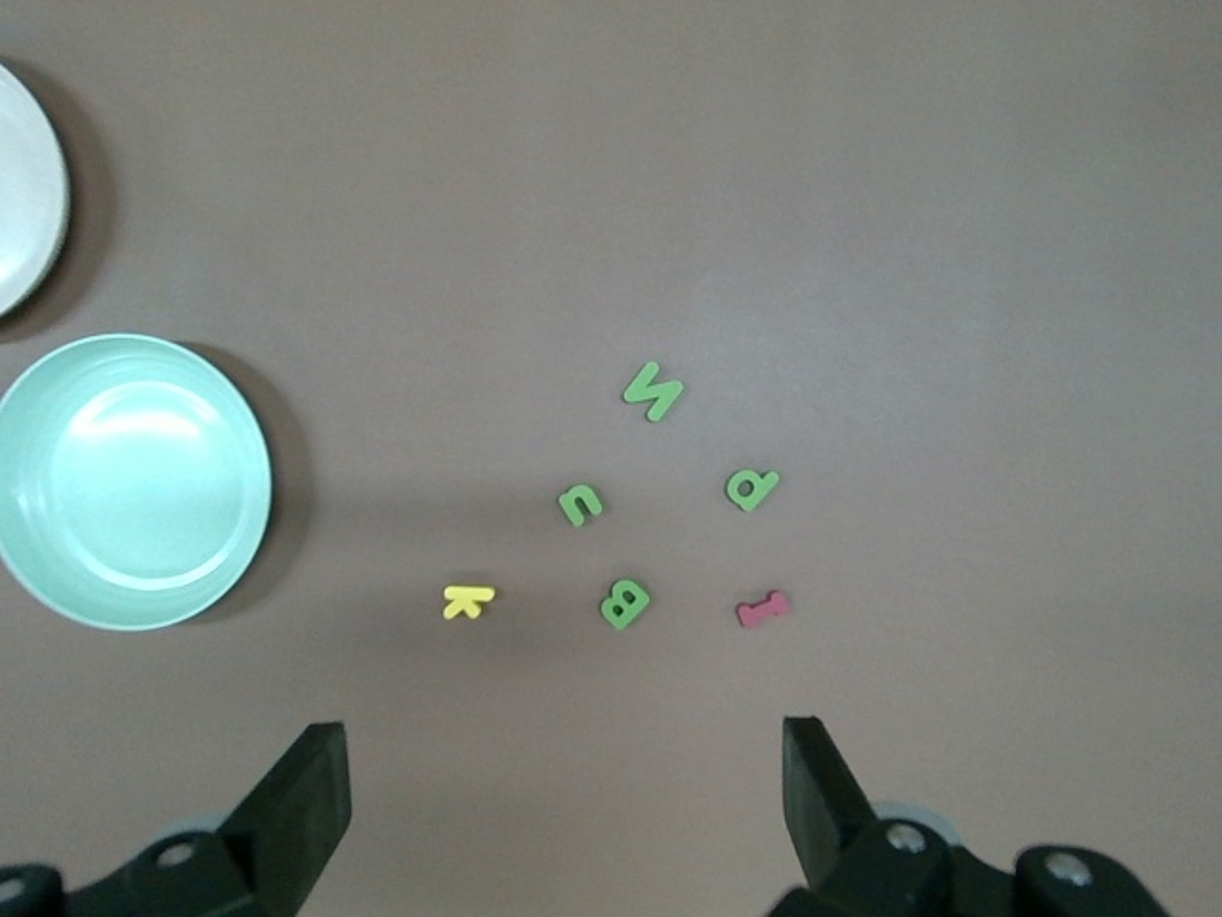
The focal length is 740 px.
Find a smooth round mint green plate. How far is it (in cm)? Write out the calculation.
Location: (134, 449)
Endpoints: (135, 335), (135, 629)
Size in the image = 629 - 335 = 294 px
Physical size ~ 19.7 cm
Depth = focal length * physical size / size in the image = 740 * 19.7 / 294 = 49.6 cm
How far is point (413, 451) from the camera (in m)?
0.504
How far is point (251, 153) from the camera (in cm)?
50.0
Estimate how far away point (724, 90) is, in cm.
48.5
